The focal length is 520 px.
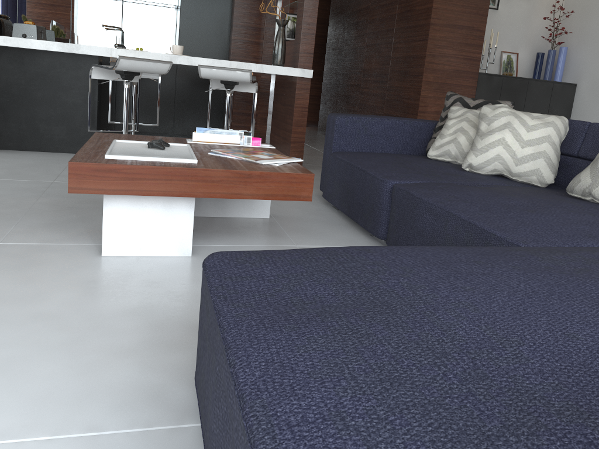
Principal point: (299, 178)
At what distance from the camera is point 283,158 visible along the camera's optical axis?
2018 millimetres

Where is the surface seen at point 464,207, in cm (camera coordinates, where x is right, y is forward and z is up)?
(55, 171, -10)

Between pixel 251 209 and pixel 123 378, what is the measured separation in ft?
4.56

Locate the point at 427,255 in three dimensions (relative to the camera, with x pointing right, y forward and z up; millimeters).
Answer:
(274, 1108, -165)

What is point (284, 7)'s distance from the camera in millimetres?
4320

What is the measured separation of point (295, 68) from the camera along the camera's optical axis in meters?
3.80

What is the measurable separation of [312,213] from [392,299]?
1.81m

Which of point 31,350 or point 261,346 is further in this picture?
point 31,350

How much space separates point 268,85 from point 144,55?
6.06 feet

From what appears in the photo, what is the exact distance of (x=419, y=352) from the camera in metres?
0.68

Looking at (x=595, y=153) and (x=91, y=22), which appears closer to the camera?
(x=595, y=153)

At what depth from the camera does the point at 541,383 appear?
2.06ft

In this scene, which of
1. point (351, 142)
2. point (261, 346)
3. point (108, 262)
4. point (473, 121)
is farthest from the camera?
point (351, 142)

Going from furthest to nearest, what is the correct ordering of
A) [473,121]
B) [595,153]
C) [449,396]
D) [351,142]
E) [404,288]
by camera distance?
[351,142] > [473,121] > [595,153] > [404,288] > [449,396]

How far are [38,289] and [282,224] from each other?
114cm

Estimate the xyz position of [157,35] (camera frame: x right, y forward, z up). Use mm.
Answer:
(-1537, 5575, 1538)

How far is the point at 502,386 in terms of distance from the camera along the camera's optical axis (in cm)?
62

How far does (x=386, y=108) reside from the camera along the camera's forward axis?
521 cm

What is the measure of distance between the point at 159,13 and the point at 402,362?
5522mm

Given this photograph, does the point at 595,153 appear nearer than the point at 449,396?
No

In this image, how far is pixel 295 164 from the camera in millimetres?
1987

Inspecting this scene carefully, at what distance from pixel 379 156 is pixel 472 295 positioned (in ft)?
5.89

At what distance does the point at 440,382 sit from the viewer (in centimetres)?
62
